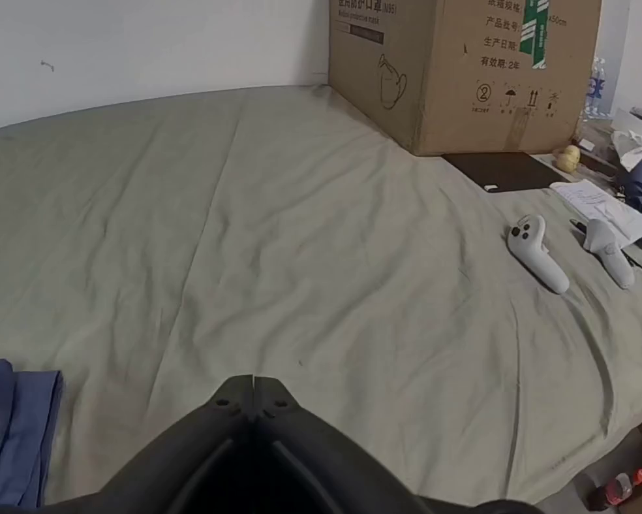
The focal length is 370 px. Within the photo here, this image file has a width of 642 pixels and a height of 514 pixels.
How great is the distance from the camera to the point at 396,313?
0.405m

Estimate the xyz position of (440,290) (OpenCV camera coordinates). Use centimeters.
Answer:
(14.4, 4.2, 43.7)

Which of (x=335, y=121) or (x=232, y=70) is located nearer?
(x=335, y=121)

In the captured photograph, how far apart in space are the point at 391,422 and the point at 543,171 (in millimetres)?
706

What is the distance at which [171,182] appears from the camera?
582 millimetres

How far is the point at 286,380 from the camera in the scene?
12.97 inches

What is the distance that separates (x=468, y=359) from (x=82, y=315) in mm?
416

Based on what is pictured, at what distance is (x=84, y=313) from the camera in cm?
35.3

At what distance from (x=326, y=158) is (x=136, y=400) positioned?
0.538 metres

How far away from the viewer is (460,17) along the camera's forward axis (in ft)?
1.884

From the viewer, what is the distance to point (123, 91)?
38.51 inches

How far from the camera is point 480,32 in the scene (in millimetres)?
602

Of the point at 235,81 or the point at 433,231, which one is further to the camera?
the point at 235,81

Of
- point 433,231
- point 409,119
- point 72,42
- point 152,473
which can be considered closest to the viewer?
point 152,473

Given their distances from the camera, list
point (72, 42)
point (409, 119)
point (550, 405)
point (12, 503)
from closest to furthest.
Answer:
point (12, 503) < point (550, 405) < point (409, 119) < point (72, 42)

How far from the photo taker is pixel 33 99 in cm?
87.3

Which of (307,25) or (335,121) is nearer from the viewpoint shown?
(335,121)

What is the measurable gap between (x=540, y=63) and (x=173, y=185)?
0.820 meters

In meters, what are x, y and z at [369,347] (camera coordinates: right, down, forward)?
(0.050, 0.090, 0.367)

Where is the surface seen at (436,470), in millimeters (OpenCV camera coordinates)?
(102, 176, 273)

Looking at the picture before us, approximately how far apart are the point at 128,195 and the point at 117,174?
0.327 feet

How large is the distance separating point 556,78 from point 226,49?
94.3 centimetres

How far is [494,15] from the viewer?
584 mm
